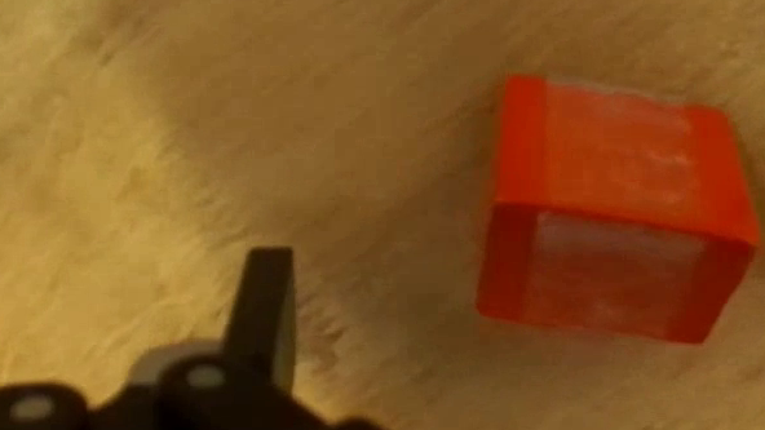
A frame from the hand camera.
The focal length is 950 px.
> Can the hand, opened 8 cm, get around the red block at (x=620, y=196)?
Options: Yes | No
Yes
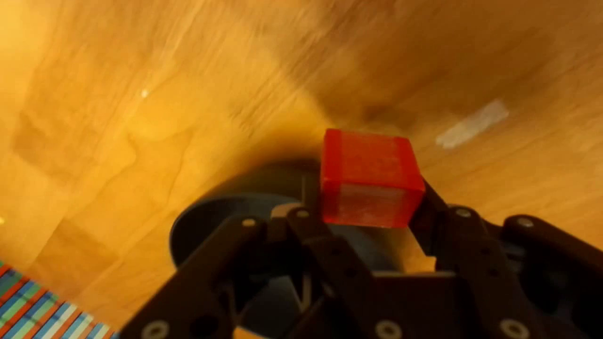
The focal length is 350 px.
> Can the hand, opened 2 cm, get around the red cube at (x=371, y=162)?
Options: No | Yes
No
